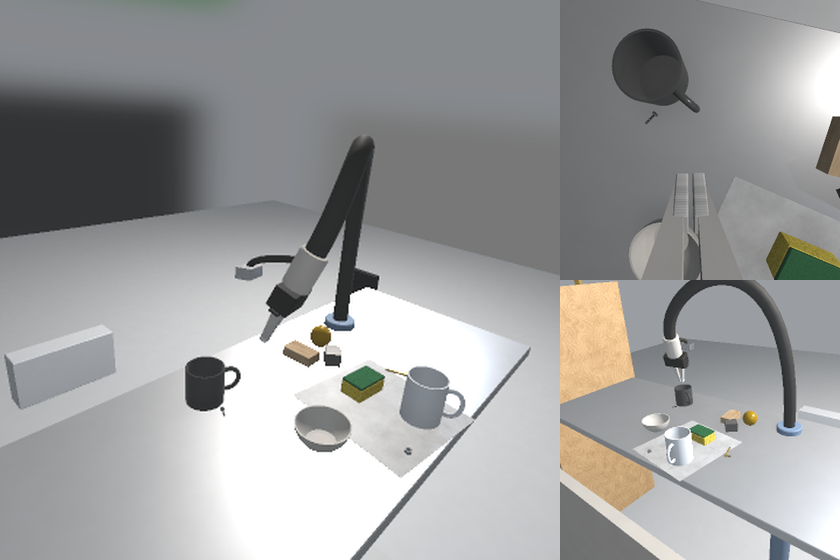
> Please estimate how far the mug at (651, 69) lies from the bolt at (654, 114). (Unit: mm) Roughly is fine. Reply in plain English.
The Euclidean distance from the mug at (651, 69) to the bolt at (654, 114) measures 70 mm.
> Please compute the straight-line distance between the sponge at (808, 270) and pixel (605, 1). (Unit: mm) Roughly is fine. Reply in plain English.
The estimated distance from pixel (605, 1) to the sponge at (808, 270) is 489 mm.
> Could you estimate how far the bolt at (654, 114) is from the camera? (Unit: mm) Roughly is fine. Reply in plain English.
The distance from the camera to the bolt at (654, 114) is 255 mm.
